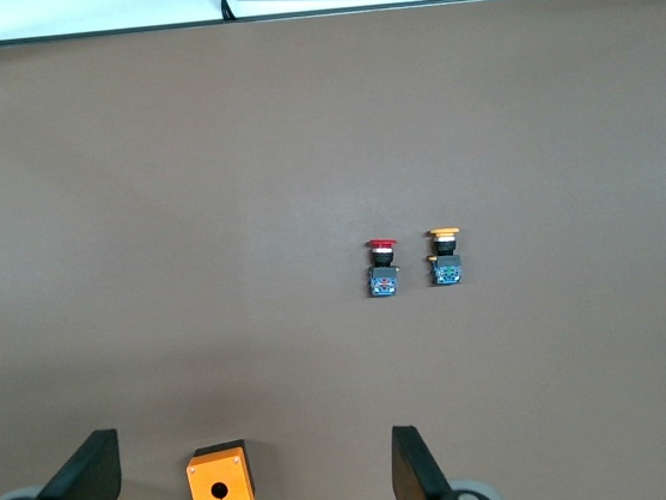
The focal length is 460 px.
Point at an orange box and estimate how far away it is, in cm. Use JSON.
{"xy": [220, 481], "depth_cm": 59.4}
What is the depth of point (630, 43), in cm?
65.4
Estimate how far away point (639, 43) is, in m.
0.65
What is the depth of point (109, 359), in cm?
65.7
